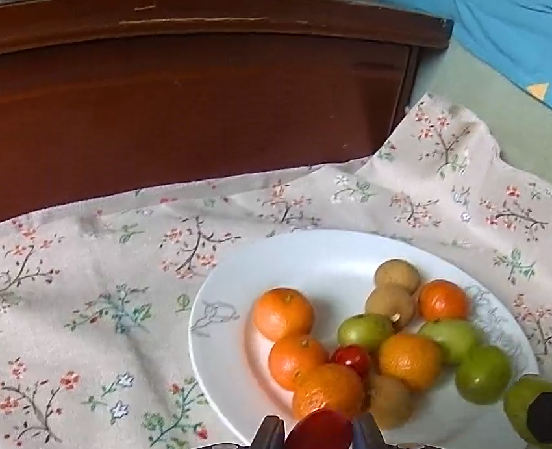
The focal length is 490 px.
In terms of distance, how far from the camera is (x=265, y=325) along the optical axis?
0.818 ft

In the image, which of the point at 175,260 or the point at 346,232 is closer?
the point at 175,260

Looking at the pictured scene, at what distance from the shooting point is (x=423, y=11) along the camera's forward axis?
0.40 m

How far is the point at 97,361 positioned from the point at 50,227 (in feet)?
0.41

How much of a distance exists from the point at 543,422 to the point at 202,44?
0.982 ft

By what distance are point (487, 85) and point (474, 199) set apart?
10.0 centimetres

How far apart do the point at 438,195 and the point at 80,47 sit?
322 mm

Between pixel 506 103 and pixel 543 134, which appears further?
pixel 506 103

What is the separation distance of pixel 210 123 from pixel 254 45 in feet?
0.22

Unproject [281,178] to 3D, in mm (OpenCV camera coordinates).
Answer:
(4, -40, 415)

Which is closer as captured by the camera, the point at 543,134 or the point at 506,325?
the point at 506,325

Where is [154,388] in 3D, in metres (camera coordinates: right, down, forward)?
(-0.062, 0.079, 0.226)

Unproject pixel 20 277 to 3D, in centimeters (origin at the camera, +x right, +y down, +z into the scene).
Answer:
(-16.7, 2.8, 28.3)

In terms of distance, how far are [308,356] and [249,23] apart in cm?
22.1

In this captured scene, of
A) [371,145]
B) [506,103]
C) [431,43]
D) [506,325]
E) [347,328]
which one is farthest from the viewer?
[371,145]

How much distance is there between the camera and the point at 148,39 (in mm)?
297

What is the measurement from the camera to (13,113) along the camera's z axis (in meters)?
0.28

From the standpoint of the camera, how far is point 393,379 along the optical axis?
215 mm

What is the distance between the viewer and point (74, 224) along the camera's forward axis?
12.50 inches

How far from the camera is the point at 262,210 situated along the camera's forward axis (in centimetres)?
38.2

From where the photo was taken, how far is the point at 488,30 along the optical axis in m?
0.36

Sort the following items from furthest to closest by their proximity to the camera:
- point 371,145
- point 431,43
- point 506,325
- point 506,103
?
1. point 371,145
2. point 431,43
3. point 506,103
4. point 506,325

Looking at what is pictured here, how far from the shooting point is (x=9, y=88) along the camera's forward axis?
0.27m
